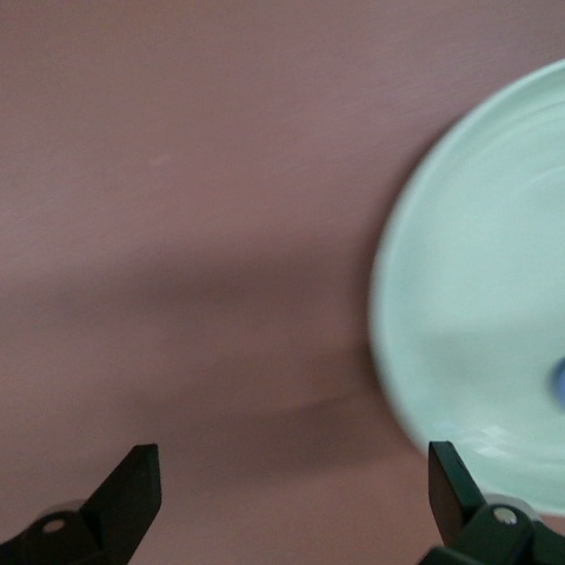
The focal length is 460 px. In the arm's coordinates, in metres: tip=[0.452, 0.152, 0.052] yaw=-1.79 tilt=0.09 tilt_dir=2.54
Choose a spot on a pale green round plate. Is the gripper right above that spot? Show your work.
Pale green round plate: at (539, 244)
Going straight down, the gripper lands at: (304, 385)
Error right in the image: about 0.106 m
Error up in the image: about 0.067 m
Image right, in the arm's axes = (cos(yaw), sin(yaw)) = (cos(-1.79), sin(-1.79)) = (-0.217, -0.976)
Image up, in the arm's axes = (-sin(yaw), cos(yaw)) = (0.976, -0.217)
Move = error right * image right + error up * image up = 0.106 * (-0.217, -0.976) + 0.067 * (0.976, -0.217) = (0.042, -0.118) m
Goal = tip + move = (0.452, 0.152) + (0.042, -0.118) = (0.494, 0.034) m
Length of the move = sqrt(0.042^2 + (-0.118)^2) = 0.125 m
Lined up (within 0.02 m)? 0.125 >= 0.02, so no
